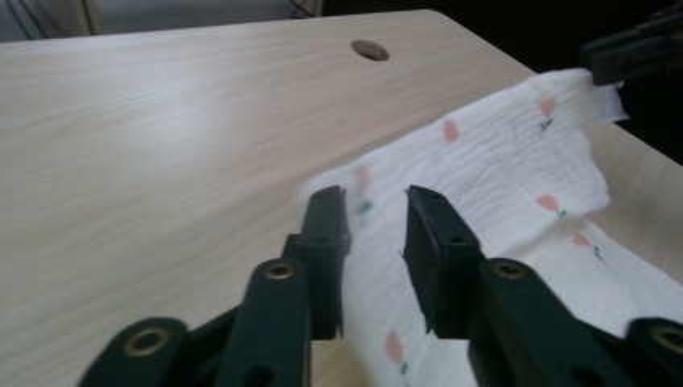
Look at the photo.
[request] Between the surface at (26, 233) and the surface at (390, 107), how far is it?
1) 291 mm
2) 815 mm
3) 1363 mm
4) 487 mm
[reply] 1
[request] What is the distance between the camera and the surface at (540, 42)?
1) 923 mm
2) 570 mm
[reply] 1
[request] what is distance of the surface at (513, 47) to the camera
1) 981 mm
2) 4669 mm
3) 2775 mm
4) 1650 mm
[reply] 1
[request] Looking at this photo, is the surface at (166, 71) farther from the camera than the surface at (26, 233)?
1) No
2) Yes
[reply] 2
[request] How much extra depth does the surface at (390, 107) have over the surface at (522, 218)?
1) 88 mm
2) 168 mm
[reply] 1
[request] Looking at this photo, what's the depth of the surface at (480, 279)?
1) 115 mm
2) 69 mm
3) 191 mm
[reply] 2
